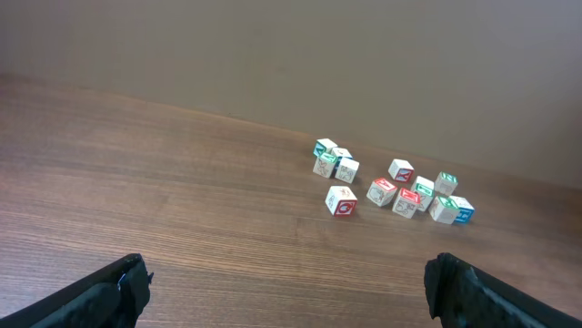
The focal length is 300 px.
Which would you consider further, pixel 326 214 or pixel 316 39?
pixel 316 39

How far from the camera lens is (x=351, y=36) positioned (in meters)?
0.548

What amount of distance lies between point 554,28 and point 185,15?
0.688m

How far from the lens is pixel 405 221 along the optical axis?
17.60 inches

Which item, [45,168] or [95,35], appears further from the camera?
[95,35]

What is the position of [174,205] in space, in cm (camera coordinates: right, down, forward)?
(-14.3, 4.9, 35.8)

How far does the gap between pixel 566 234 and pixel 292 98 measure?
22.44 inches

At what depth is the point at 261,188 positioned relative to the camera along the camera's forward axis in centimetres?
43.3

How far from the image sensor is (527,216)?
22.00 inches

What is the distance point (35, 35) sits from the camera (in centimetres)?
52.4

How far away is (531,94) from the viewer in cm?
62.2

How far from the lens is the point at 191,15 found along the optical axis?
51.9 cm

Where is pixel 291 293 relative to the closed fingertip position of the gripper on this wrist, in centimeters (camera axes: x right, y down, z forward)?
(0.1, 9.3, 19.6)

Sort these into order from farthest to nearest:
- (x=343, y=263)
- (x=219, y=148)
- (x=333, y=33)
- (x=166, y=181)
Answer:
(x=333, y=33), (x=219, y=148), (x=166, y=181), (x=343, y=263)

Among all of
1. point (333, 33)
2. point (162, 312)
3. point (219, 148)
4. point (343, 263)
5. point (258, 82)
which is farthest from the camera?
point (258, 82)

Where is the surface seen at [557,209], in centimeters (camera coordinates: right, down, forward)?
(56.8, 9.4, 62.3)

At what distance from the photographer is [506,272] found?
398 mm

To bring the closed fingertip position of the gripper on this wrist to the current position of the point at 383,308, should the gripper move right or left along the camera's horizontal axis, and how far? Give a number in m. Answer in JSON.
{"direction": "right", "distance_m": 0.095}

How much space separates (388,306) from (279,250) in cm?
12.9

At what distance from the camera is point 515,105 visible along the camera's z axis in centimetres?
63.3

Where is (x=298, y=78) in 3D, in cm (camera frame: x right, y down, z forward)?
(1.4, -17.1, 58.5)

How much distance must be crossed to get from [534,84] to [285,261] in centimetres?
65.0

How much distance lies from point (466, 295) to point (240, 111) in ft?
1.889

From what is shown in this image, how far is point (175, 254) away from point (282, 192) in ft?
0.591

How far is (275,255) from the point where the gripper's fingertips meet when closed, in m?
0.244

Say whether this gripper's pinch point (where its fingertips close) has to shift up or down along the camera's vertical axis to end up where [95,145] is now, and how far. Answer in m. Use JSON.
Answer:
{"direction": "up", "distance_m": 0.062}

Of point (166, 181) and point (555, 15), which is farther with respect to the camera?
point (555, 15)
